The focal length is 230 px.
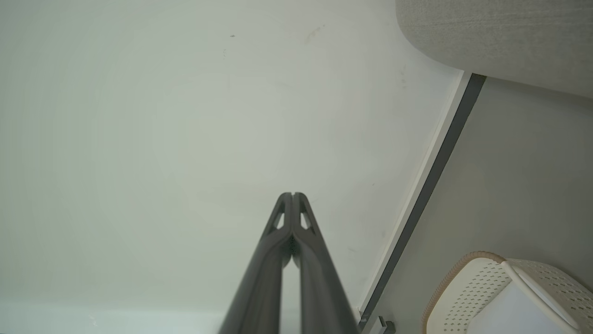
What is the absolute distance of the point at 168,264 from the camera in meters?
0.803

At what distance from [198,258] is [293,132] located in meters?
0.566

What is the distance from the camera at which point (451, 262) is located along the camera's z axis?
2.026 ft

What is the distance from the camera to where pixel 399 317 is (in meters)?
0.839

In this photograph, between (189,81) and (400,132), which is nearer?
(189,81)

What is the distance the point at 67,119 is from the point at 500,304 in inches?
41.13

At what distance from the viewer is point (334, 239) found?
0.791 m

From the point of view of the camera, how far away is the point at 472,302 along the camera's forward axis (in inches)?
18.60

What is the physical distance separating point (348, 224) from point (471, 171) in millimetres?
373

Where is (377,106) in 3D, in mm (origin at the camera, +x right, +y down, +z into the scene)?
(203, -194, 559)

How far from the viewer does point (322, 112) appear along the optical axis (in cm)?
55.6

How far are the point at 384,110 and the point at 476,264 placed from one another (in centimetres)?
38.7

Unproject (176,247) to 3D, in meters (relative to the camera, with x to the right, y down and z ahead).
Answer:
(-0.405, 0.210, 0.761)

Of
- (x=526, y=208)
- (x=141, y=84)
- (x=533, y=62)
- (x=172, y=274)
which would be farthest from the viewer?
(x=172, y=274)

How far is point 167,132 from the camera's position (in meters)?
0.558

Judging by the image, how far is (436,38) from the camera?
27.7 centimetres

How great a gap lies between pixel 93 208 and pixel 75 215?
0.239 ft

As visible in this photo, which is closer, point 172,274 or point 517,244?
point 517,244

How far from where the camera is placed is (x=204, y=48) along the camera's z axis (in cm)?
46.9

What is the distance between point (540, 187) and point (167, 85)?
0.797 metres

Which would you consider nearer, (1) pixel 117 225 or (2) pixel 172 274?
(1) pixel 117 225

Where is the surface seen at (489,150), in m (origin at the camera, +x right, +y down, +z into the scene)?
(0.460, -0.082, 0.523)

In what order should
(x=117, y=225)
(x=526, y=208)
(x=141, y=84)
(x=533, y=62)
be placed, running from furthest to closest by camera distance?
(x=117, y=225), (x=141, y=84), (x=526, y=208), (x=533, y=62)
